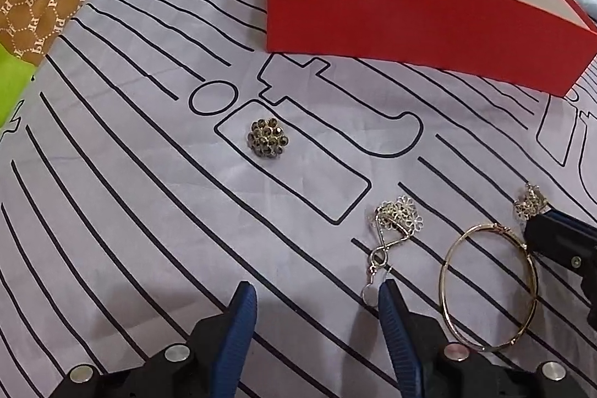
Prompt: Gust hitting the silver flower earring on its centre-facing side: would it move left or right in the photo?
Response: Right

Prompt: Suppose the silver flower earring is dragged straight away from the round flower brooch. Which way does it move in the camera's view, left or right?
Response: Right

